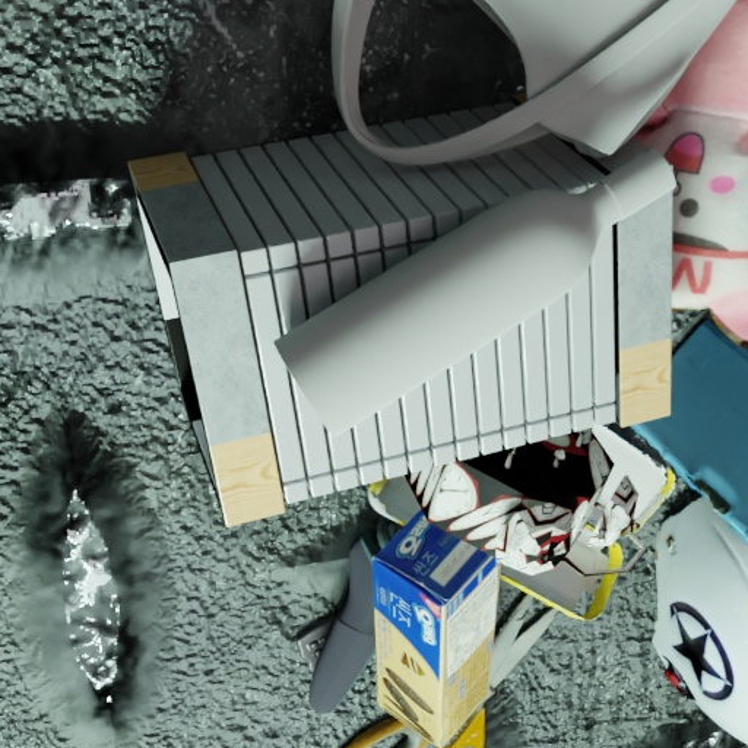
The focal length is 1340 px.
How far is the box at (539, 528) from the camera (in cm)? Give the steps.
Opposite edges: (371, 487), (601, 611)
Real size across the line of sight ~ 17.2 cm
Size in pixels = sqrt((601 - 371)**2 + (611 - 487)**2) = 261 px
Depth = focal length * real size / size in pixels = 1340 * 17.2 / 261 = 88.3 cm
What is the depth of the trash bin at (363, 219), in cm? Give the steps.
Opposite edges: (160, 314), (671, 314)
Real size across the line of sight ~ 27.3 cm
Size in pixels = 671 - 160 = 511 px
Depth = focal length * real size / size in pixels = 1340 * 27.3 / 511 = 71.6 cm
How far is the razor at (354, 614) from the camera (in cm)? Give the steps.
Opposite edges: (387, 520), (328, 712)
Real size across the line of sight ~ 13.1 cm
Size in pixels = sqrt((387 - 328)**2 + (712 - 520)**2) = 201 px
Depth = focal length * real size / size in pixels = 1340 * 13.1 / 201 = 87.3 cm
